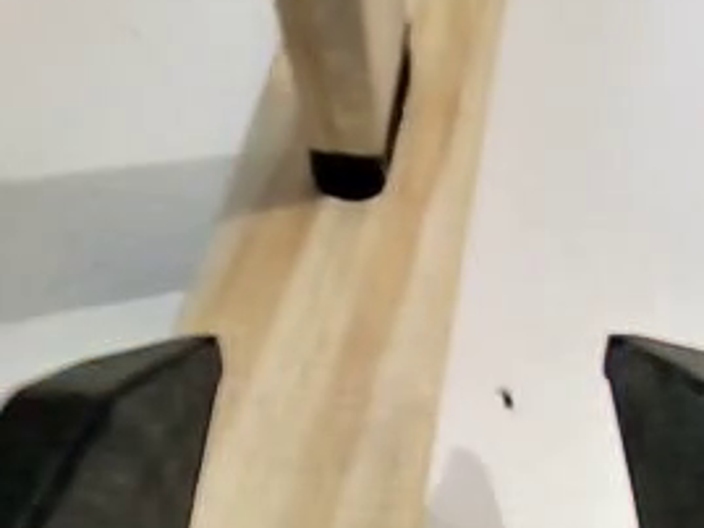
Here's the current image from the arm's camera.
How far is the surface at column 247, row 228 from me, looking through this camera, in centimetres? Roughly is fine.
13cm.

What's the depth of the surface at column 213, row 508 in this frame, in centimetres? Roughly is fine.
10cm.

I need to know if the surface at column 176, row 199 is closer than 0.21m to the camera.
Yes.

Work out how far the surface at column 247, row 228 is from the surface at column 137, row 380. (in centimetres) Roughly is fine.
5cm.

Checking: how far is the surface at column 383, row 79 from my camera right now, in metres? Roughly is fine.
0.11m.

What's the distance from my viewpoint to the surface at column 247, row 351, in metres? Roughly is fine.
0.11m.

